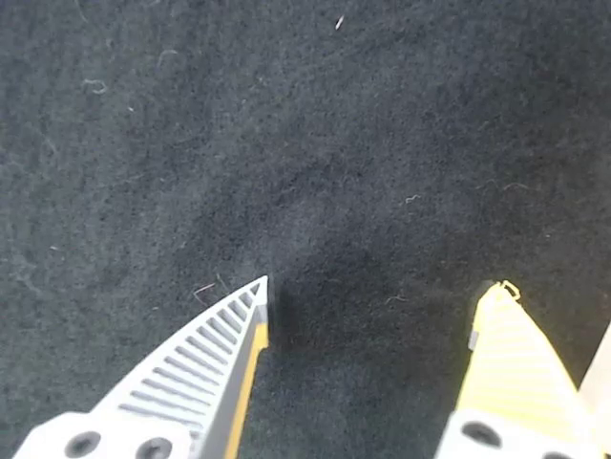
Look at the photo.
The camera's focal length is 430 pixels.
* **point (220, 419) vs point (195, 217) farther:** point (195, 217)
* **deeper object, point (155, 341) vs point (533, 373):** point (155, 341)
* **lens-to-point (272, 178) distance (mm):** 123
* **point (293, 385) depth value (mm):** 130
